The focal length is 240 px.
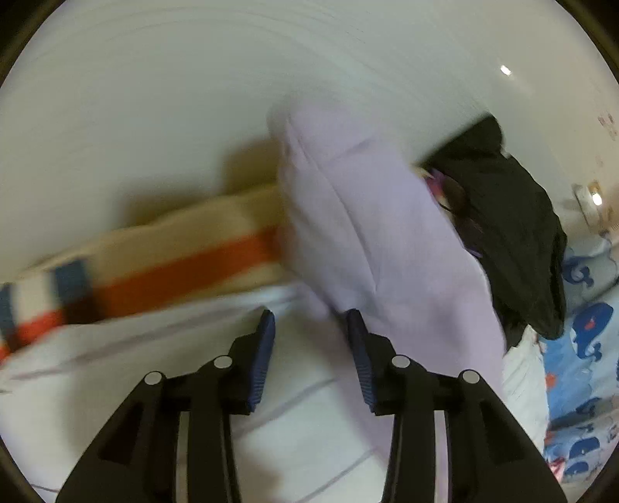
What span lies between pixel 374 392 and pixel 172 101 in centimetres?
15.7

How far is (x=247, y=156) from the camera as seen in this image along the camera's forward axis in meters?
0.160

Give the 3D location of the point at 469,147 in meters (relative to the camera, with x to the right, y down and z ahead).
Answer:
(0.245, -0.175, 0.283)

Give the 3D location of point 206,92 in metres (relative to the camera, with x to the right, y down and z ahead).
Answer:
(-0.055, -0.089, 0.096)

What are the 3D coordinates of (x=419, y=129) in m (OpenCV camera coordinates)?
(0.127, -0.152, 0.229)

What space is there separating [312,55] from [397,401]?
0.562 feet

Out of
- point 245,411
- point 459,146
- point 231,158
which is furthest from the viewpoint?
point 459,146

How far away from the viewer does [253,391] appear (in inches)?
2.76

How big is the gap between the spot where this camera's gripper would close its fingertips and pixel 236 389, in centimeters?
6.7

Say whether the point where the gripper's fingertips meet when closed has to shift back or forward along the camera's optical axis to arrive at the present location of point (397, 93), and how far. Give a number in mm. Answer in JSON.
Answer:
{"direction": "forward", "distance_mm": 31}

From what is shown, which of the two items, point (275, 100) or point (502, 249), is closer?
point (275, 100)

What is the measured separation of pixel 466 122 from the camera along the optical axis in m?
0.243

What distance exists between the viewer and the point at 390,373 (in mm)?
74

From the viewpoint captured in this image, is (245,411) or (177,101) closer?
(245,411)

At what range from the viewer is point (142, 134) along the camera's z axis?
9.5cm

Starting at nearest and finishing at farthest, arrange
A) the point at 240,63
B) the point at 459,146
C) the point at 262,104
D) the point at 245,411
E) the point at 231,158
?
the point at 245,411
the point at 240,63
the point at 262,104
the point at 231,158
the point at 459,146

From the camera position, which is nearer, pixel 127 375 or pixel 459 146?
pixel 127 375

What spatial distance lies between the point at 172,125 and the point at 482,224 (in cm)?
37.8

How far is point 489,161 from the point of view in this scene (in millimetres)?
294

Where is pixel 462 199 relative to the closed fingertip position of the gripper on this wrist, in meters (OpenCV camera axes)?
(0.220, -0.123, 0.161)

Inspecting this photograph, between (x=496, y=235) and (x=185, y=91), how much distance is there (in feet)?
1.312

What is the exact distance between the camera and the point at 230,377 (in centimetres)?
7.2

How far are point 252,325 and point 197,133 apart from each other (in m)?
0.115

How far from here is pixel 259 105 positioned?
124 mm

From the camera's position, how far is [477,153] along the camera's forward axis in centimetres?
28.8

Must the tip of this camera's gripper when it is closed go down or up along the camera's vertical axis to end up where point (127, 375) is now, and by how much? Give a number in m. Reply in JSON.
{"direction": "down", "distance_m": 0.022}

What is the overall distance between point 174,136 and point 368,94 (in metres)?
0.144
